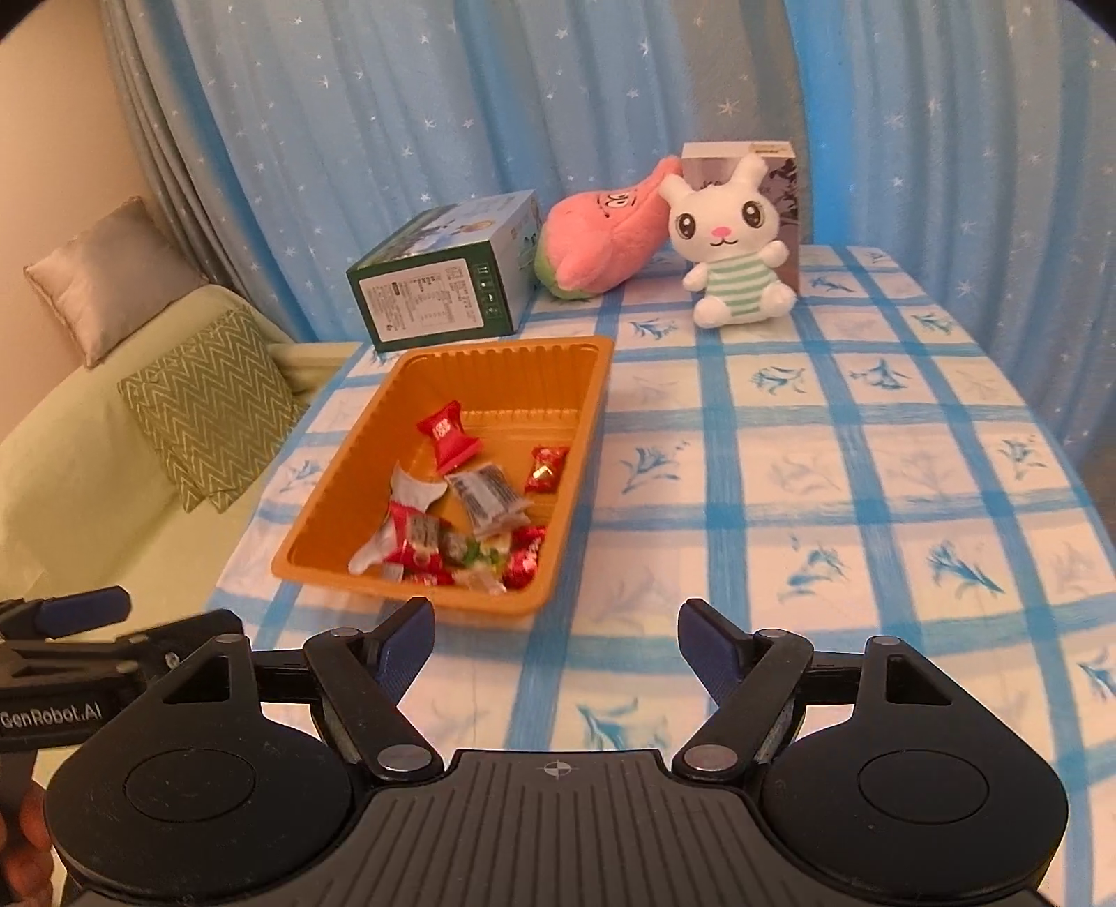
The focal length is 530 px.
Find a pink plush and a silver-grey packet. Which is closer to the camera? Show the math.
Pink plush: pixel (602, 233), depth ≈ 58.5 cm
Silver-grey packet: pixel (484, 497), depth ≈ 39.0 cm
Comparison: 39.0 < 58.5
Closer to the camera: silver-grey packet
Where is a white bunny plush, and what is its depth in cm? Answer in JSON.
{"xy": [733, 244], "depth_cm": 48.3}
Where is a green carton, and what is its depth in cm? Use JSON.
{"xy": [446, 289], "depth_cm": 59.4}
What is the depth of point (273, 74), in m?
0.78
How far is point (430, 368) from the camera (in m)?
0.50
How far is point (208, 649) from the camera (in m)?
0.07
